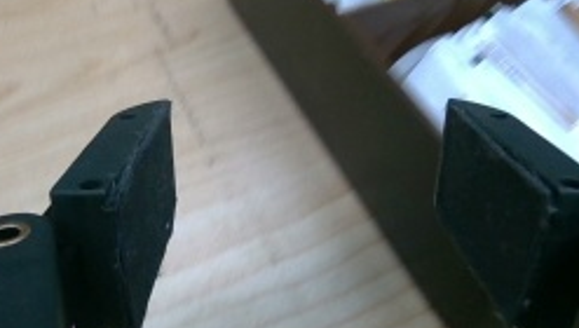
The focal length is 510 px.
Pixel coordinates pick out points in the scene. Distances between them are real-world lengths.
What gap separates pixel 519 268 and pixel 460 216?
0.064ft

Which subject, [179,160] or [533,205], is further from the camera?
[179,160]

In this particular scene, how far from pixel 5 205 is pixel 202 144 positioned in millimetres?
75

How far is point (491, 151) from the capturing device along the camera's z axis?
8.5cm

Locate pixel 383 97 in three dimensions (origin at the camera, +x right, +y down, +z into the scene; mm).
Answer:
(26, -19, 142)

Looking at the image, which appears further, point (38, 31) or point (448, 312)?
point (38, 31)

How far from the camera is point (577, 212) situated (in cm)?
7.0

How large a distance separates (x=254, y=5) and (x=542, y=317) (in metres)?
0.17

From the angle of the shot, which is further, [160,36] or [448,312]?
[160,36]

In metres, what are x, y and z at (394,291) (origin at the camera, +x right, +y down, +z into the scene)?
(0.034, 0.041, 0.165)

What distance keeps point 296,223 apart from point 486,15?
0.342 feet

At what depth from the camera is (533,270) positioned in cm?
7.5

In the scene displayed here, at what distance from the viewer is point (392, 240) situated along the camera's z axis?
0.17m

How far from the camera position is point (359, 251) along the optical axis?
174 millimetres

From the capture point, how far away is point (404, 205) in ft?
0.51

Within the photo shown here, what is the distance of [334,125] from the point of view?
7.19 inches

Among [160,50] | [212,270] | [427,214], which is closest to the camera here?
[427,214]

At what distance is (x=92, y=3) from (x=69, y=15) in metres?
0.01

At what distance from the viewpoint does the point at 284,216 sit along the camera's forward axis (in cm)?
18.1

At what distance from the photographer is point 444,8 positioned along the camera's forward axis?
18.4 centimetres

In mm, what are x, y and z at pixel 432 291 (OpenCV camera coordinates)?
(44, 39, 158)

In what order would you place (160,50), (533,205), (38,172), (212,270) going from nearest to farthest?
1. (533,205)
2. (212,270)
3. (38,172)
4. (160,50)

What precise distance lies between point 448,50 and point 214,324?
4.76 inches
